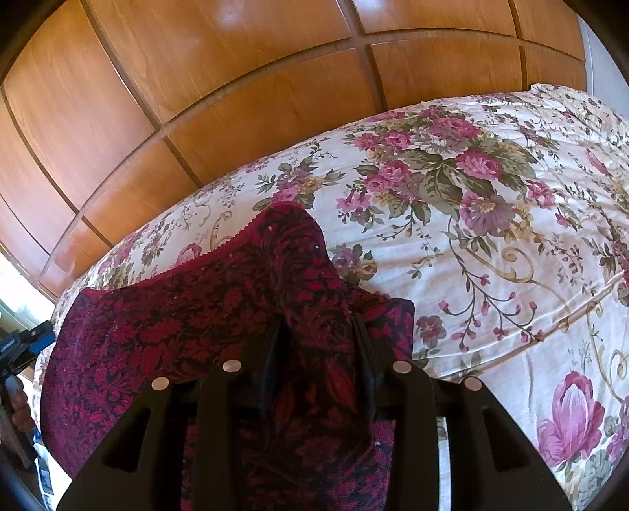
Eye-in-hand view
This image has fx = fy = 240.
### Can you tell me whether the bedspread seen at (491,236) or point (507,268) is closer to the camera?
[A] point (507,268)
[B] the bedspread seen at (491,236)
A

### Do you think point (299,469) or the wardrobe seen at (197,98) is closer to the camera?
[A] the wardrobe seen at (197,98)
[B] point (299,469)
B

### How far off is point (258,146) from whoever took this picture?
[A] 188.1cm
[B] 41.0cm
[C] 87.9cm
[D] 19.2cm
B

### Need depth of point (445,310) from the camera.
[A] 7.9cm
[B] 13.3cm
[C] 37.7cm
[D] 22.4cm
B

